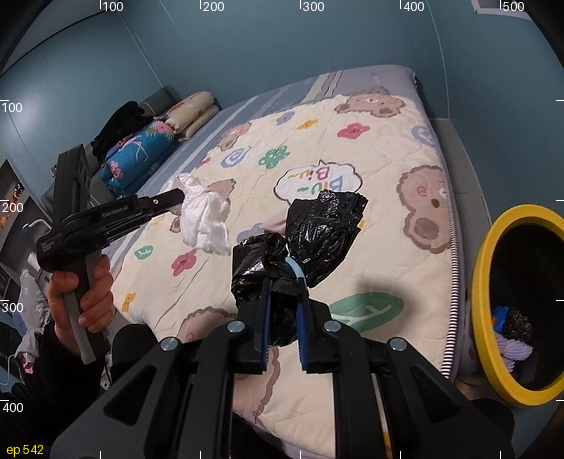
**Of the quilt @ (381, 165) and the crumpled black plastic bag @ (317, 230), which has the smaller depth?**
the crumpled black plastic bag

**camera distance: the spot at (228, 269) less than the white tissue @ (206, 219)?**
no

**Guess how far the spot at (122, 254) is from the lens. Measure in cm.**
approx. 73.5cm

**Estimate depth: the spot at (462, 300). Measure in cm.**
approx. 17.9cm

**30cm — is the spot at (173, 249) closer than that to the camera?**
no

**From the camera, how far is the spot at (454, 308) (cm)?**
approx. 17.6cm

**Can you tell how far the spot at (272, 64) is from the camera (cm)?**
approx. 142.1cm

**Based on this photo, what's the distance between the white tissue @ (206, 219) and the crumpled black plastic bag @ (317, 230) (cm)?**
approx. 11.0cm

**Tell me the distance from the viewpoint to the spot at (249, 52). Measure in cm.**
approx. 137.6cm

